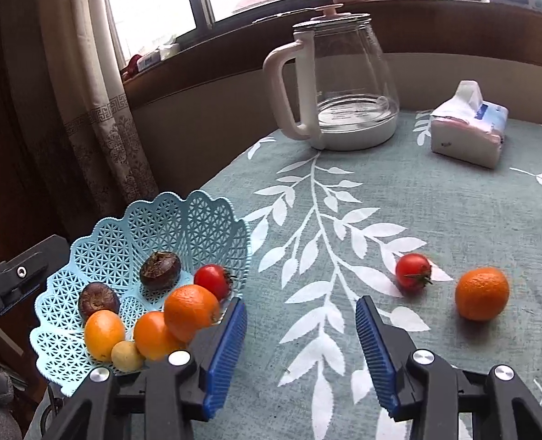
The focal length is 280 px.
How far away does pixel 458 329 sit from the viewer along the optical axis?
14.6cm

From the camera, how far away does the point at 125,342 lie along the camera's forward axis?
0.18 meters

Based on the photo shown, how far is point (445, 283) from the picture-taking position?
177 mm

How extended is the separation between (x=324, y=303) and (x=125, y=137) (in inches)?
34.09

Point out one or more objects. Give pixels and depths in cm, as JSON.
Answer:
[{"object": "loose tomato", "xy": [413, 273], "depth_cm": 17.4}, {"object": "basket", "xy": [139, 222], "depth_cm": 28.5}]

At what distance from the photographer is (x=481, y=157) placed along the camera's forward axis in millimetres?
262

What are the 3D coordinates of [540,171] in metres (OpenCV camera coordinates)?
(0.326, -0.065, 0.224)

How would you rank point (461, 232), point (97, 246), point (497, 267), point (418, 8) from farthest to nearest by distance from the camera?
point (418, 8) > point (97, 246) > point (461, 232) > point (497, 267)

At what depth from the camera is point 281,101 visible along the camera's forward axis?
13.06 inches

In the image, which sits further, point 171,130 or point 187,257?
point 171,130

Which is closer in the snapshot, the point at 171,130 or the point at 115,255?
the point at 115,255

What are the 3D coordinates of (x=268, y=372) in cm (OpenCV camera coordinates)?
(-0.4, 10.0, 16.7)

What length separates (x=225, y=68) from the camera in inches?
24.83

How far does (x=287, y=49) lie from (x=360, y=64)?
101 mm

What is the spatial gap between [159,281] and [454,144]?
36.0 cm

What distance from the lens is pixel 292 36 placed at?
0.51 metres

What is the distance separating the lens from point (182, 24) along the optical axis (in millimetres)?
723

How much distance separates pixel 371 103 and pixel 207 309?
0.33 meters
